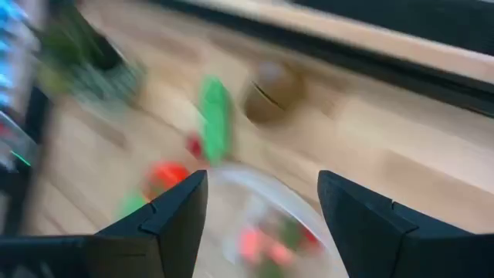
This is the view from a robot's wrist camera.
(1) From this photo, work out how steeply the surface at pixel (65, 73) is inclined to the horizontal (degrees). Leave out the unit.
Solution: 35
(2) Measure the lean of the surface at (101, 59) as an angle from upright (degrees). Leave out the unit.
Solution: 4
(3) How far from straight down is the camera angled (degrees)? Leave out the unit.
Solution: 26
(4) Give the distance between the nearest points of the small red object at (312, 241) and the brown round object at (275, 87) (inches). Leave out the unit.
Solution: 4
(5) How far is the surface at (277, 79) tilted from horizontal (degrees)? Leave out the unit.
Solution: 14
